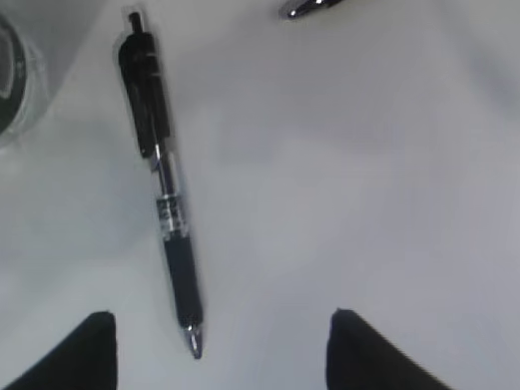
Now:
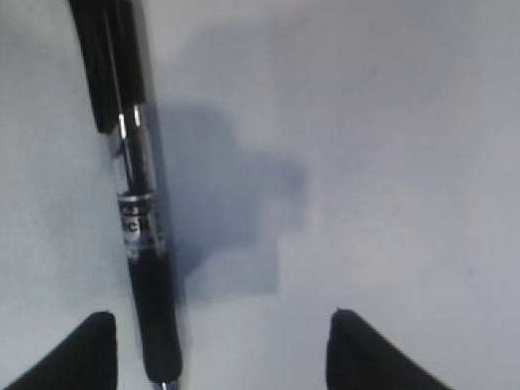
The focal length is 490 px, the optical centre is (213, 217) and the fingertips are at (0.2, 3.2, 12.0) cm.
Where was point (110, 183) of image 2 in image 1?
[149, 191]
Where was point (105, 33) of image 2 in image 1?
[145, 96]
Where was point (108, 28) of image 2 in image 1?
[147, 93]
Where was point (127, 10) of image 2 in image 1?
[158, 81]
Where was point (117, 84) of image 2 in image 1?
[153, 127]
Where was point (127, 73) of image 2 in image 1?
[159, 118]
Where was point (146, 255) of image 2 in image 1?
[175, 234]
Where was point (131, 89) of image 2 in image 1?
[161, 127]
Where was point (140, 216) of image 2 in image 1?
[171, 208]
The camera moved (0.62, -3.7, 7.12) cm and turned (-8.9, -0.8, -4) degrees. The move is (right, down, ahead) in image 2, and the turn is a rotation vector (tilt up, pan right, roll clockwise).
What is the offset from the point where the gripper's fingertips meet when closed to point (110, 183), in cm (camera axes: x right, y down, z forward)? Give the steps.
In image 1: (149, 191)
Lens distortion: small
With the camera's turn undone = (149, 191) rotated by (8.9, 0.8, 4) degrees = (159, 109)
Disparity in y = 109 - 183 = -74 px
Pixels from centre = 109 - 217 = -108 px
Depth = (focal length · move down - pixels from centre · move ahead) / disparity = (490 · (-3.7) - (-108) · 7.12) / (-74) = (-1813 - (-768.96)) / (-74) = -1044.04 / (-74) = 14.1 cm
Right of the camera = (x - centre x) · depth / focal length = (110 - 213) · 14.1 / 490 = -3.0 cm
Down from the camera = (y - centre y) · depth / focal length = (183 - 217) · 14.1 / 490 = -1.0 cm
Offset = (right, down, depth) - fingertips = (-3.0, -1.0, 14.1) - (0.2, 3.2, 12.0) = (-3.2, -4.2, 2.1) cm
Between the fingers? no
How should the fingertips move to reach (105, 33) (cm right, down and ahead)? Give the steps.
In image 1: (145, 96)
Lens distortion: small
With the camera's turn undone = (145, 96) rotated by (8.9, 0.8, 4) degrees = (160, 7)
Disparity in x = 160 - 105 = 55 px
Pixels from centre = 160 - 213 = -53 px
Depth = (focal length · move right - pixels from centre · move ahead) / disparity = (490 · 0.62 - (-53) · 7.12) / 55 = (303.8 - (-377.36)) / 55 = 681.16 / 55 = 12.4 cm
Right of the camera = (x - centre x) · depth / focal length = (105 - 213) · 12.4 / 490 = -2.7 cm
Down from the camera = (y - centre y) · depth / focal length = (33 - 217) · 12.4 / 490 = -4.7 cm
Offset = (right, down, depth) - fingertips = (-2.7, -4.7, 12.4) - (0.2, 3.2, 12.0) = (-2.9, -7.9, 0.4) cm
Between the fingers? no
